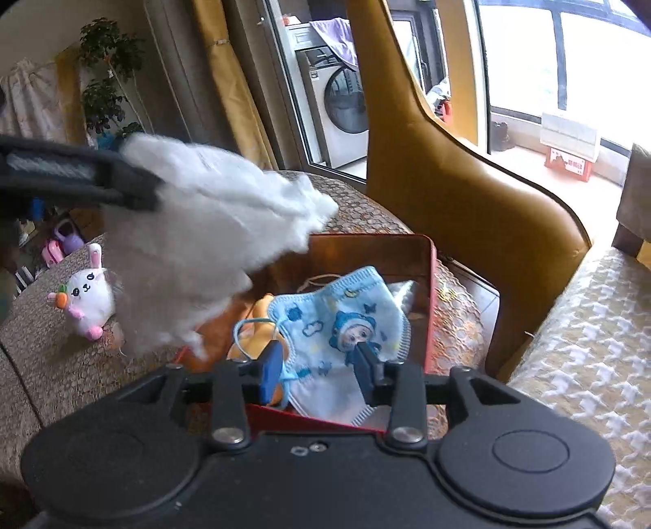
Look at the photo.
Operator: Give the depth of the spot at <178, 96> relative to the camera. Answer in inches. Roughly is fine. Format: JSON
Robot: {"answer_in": 57}
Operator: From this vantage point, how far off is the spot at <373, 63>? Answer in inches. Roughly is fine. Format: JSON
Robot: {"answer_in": 24}
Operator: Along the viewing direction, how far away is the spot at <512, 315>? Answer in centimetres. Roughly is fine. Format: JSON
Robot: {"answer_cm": 53}
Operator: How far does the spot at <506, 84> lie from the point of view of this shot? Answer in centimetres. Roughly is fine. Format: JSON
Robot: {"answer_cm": 161}
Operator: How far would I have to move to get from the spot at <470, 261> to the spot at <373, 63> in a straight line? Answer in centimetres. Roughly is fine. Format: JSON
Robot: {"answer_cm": 53}
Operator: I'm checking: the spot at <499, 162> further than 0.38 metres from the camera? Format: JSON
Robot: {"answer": true}
